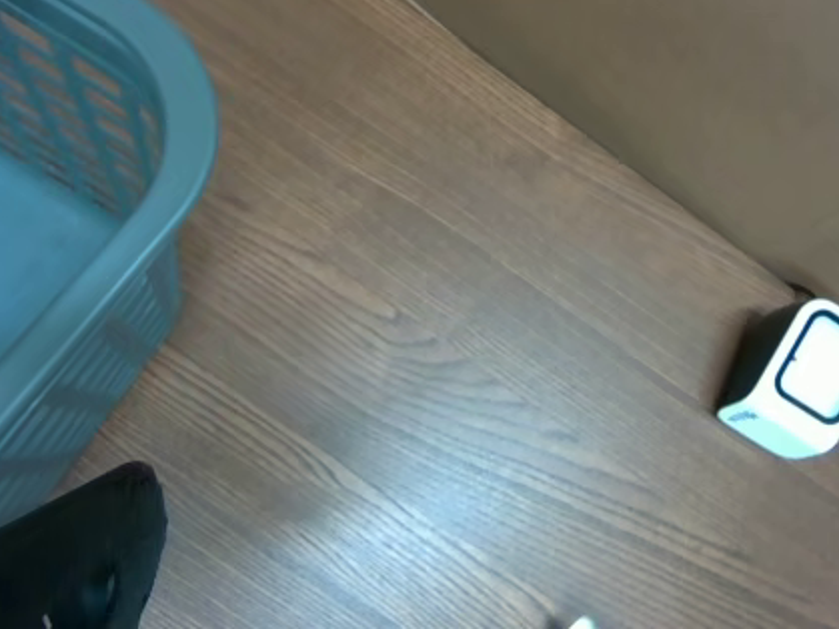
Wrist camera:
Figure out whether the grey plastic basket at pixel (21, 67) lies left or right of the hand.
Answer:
left
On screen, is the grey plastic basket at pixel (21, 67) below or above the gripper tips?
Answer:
above
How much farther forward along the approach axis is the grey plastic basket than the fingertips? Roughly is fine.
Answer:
about 26 cm
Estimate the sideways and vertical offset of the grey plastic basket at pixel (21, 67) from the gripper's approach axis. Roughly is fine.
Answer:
23 cm to the left / 2 cm up
